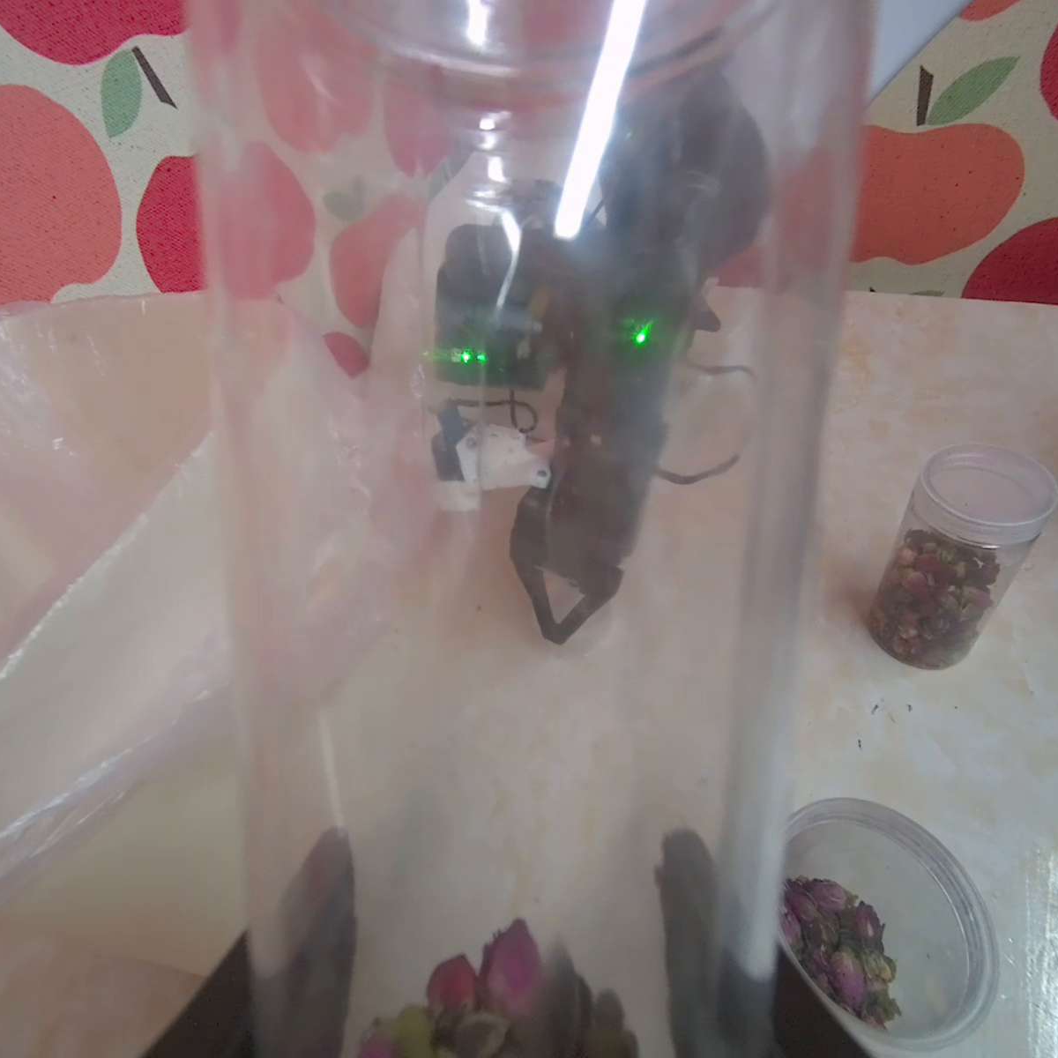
Prompt: How much length does the jar at x=985, y=497 have?
[1] 125 millimeters
[2] 74 millimeters
Response: 1

Prompt: What is the depth value of the jar at x=985, y=497?
[1] 284 millimeters
[2] 139 millimeters
Response: 1

